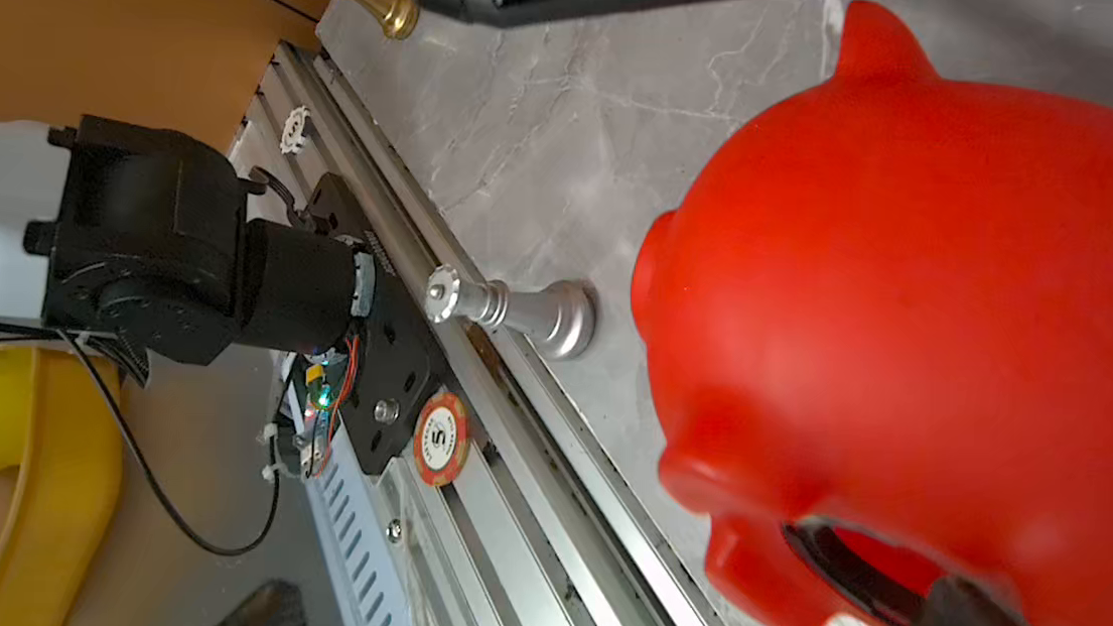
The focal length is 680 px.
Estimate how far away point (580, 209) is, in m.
0.297
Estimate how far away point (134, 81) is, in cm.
56.7
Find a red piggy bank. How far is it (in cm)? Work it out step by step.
Position in the image: (994, 335)
Edges: (927, 589), (1084, 103)
Apparent size = √((1084 − 927)² + (589 − 103)²) = 511 px
Physical size ≈ 8.0 cm
Distance from the camera = focal length × physical size / apparent size = 680 × 8.0 / 511 = 10.6 cm
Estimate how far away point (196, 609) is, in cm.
43.8
